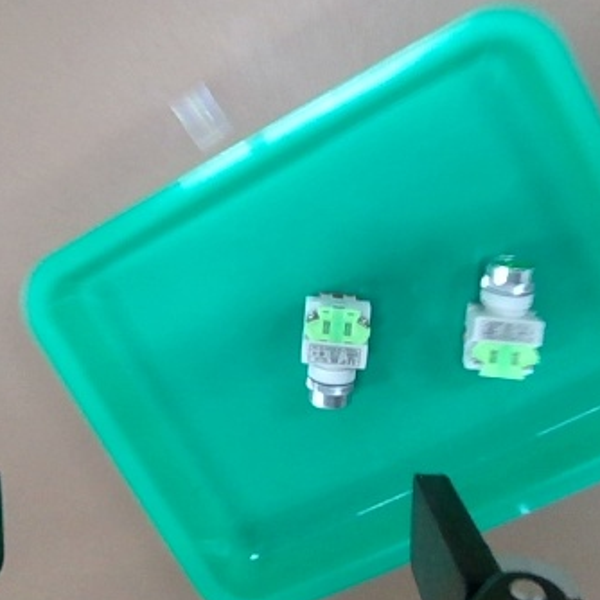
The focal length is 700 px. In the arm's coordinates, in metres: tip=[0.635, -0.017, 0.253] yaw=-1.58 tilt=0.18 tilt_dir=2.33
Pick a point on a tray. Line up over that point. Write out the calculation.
Tray: pixel (214, 579)
Spot straight below the gripper: (291, 240)
Error right in the image ≈ -0.046 m
Error up in the image ≈ -0.206 m
Image right, in the arm's axes = (cos(yaw), sin(yaw)) = (cos(-1.58), sin(-1.58)) = (-0.009, -1.000)
Image up, in the arm's axes = (-sin(yaw), cos(yaw)) = (1.000, -0.009)
Move = error right * image right + error up * image up = -0.046 * (-0.009, -1.000) + (-0.206) * (1.000, -0.009) = (-0.206, 0.048) m
Goal = tip + move = (0.635, -0.017) + (-0.206, 0.048) = (0.429, 0.031) m
Distance to move = sqrt((-0.206)^2 + 0.048^2) = 0.212 m
Lined up before the move (within 0.02 m)? 0.212 >= 0.02, so no
